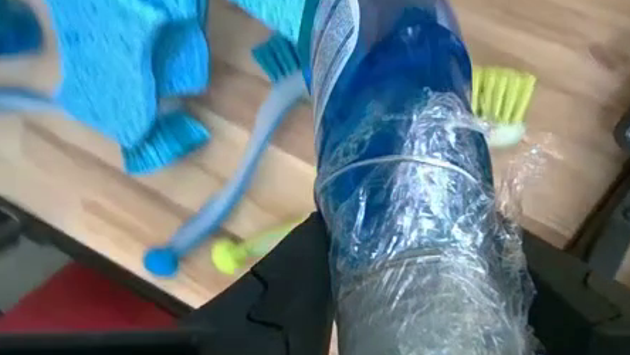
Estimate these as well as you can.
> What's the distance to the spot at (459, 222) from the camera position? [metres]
approx. 0.079 m
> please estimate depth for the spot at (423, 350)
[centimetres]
approx. 6.9 cm
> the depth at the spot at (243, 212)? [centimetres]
approx. 37.7 cm
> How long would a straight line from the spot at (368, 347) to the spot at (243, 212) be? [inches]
approx. 12.2 in
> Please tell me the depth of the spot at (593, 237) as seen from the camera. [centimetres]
approx. 26.5 cm
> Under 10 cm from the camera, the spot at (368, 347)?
yes
